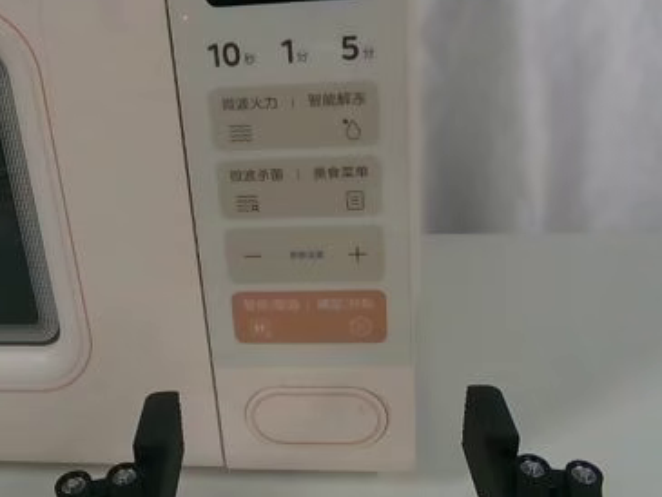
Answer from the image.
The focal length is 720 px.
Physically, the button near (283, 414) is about 56 mm in length.
